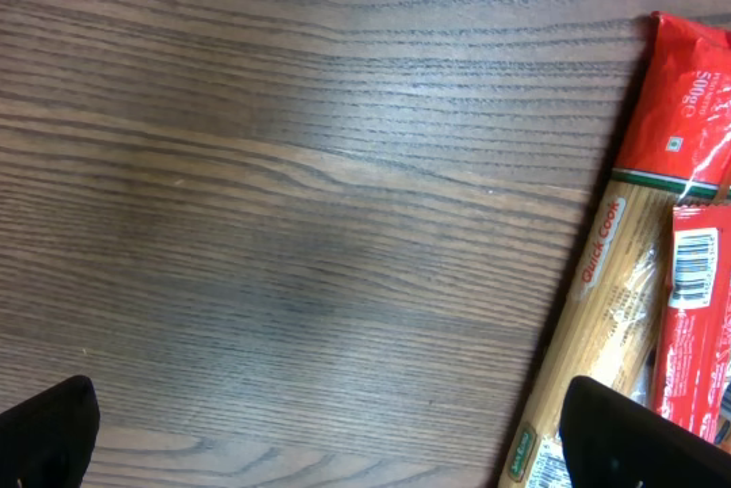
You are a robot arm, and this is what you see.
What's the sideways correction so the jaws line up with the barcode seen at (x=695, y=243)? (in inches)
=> Right: 5.8 inches.
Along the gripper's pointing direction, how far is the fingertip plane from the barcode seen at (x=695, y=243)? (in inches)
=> 3.3 inches.
